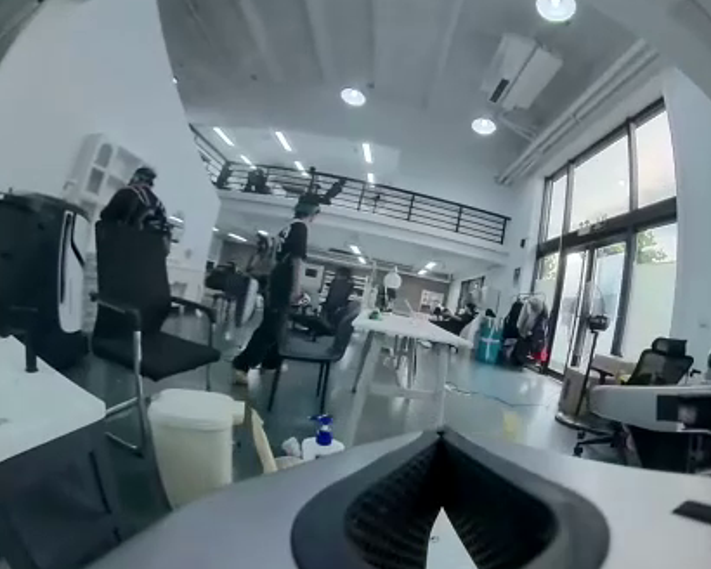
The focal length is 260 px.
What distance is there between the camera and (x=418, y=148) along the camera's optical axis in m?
5.91

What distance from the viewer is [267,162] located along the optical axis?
23.338 ft

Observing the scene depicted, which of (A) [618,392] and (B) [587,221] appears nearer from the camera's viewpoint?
(A) [618,392]

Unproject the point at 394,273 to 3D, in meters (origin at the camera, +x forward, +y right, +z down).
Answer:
(2.057, 0.301, -0.091)

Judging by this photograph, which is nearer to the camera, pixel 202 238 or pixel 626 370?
pixel 626 370

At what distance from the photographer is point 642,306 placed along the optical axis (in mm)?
1931

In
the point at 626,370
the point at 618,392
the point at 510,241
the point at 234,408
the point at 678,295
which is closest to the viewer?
the point at 618,392

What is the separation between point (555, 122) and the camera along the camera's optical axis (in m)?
3.44

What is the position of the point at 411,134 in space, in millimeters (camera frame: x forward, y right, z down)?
(5765, 1171, -3607)

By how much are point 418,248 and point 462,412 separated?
4.83 m

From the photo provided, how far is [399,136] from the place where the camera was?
19.222 feet

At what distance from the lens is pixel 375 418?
1774 millimetres

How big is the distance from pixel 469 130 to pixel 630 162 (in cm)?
379.4

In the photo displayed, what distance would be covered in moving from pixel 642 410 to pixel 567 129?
18.277 feet

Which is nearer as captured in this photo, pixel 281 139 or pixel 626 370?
pixel 626 370

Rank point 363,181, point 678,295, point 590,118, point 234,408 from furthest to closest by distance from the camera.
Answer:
point 363,181 > point 590,118 > point 678,295 > point 234,408

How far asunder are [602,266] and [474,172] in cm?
407.9

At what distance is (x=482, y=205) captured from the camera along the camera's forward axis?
5.81 m

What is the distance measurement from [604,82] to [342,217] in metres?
5.63

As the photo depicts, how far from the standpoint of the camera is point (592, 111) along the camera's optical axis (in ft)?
9.02

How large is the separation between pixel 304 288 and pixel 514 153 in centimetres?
570.9

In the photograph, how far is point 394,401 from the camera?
2149 mm

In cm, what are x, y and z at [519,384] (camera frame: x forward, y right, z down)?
(292.2, 216.6, 137.5)
